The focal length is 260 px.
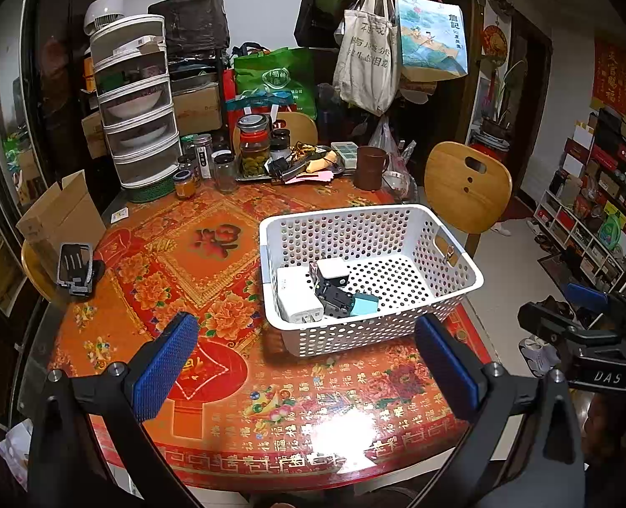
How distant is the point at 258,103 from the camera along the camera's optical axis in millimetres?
1057

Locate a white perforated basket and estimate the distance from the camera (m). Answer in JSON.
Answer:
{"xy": [397, 327], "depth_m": 0.335}

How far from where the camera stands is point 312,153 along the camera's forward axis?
851 millimetres

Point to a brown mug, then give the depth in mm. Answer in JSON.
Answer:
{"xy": [370, 166], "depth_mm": 703}

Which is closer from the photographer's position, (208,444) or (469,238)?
(208,444)

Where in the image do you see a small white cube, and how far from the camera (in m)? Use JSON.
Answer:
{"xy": [333, 269], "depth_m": 0.423}

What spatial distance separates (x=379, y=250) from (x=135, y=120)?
2.449 ft

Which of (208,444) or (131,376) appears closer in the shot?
(131,376)

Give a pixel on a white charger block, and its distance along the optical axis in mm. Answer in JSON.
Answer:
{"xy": [297, 294], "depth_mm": 391}

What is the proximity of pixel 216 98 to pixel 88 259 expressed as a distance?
87.0cm

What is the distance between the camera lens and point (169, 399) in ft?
0.999

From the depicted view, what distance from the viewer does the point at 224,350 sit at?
1.245 ft

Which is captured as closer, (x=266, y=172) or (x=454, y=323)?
(x=454, y=323)

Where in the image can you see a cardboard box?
(59, 218)

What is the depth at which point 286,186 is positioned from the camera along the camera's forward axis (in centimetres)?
75.9

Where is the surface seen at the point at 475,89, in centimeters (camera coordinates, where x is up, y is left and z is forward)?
(135.7, -139.1, 151.2)

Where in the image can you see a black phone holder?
[75, 269]

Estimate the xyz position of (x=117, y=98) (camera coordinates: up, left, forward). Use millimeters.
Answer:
(434, 559, 471)

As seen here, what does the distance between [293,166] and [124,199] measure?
60.9 centimetres

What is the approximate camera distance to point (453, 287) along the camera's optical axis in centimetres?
39.4

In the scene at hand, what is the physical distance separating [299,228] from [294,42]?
136.3 cm

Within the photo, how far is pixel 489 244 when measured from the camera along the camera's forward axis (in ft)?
5.773

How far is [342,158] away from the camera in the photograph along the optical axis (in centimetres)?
84.3
